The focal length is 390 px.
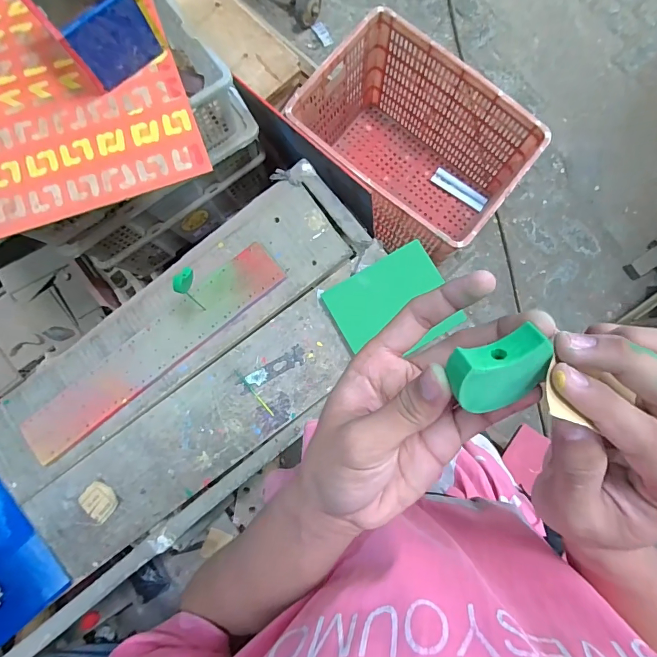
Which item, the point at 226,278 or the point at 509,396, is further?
the point at 226,278

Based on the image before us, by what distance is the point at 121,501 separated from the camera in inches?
29.39

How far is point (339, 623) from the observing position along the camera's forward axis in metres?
0.208

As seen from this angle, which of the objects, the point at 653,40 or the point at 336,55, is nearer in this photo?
the point at 336,55

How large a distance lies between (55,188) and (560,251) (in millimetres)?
1461

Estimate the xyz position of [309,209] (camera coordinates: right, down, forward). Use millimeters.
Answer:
(-34, -234, 772)

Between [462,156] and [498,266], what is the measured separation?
0.408 meters

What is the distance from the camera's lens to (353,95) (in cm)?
131.8

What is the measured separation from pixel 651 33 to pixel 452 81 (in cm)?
104.6

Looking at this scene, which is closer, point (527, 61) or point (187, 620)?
point (187, 620)

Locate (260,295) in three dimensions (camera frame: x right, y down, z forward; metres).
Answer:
(-0.125, -0.062, 0.742)

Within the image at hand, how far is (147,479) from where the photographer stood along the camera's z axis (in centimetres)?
74.8

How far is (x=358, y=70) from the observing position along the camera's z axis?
1.213 m

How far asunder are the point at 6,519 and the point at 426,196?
1.419 metres

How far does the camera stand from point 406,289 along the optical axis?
2.382 ft

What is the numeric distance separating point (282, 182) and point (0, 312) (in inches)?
42.24

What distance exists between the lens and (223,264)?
0.760 metres

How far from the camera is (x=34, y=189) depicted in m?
0.677

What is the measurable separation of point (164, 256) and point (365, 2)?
1.304m

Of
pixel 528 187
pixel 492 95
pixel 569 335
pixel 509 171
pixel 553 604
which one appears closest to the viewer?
pixel 569 335

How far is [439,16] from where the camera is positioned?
148.7 centimetres

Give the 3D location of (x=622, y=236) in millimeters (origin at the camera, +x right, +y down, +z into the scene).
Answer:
(1064, -333, 1347)

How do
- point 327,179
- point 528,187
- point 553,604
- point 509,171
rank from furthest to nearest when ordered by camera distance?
1. point 528,187
2. point 509,171
3. point 327,179
4. point 553,604
